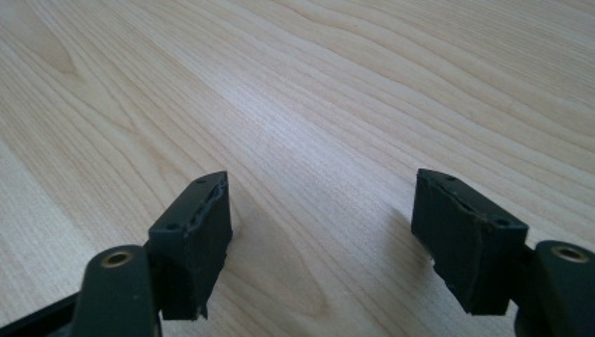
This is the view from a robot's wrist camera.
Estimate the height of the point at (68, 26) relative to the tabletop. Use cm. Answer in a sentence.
Relative to the tabletop, the height of the point at (68, 26) is 0.0 cm.
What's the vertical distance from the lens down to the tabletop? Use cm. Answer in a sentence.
The lens's height over the tabletop is 10.3 cm.
